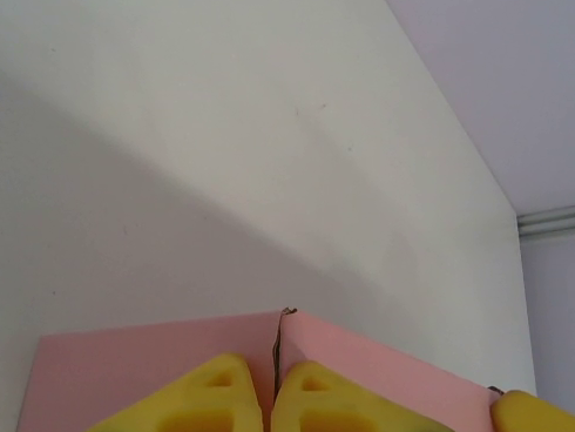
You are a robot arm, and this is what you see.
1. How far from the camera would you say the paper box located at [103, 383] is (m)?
Its depth is about 0.12 m.
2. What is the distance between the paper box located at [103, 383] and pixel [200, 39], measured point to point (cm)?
It comes to 17 cm.
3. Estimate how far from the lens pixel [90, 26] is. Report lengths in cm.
About 18 cm from the camera.
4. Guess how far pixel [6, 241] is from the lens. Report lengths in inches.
I'd say 5 in.
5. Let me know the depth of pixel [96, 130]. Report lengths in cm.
I'd estimate 17 cm.
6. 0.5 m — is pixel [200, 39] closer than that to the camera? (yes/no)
yes
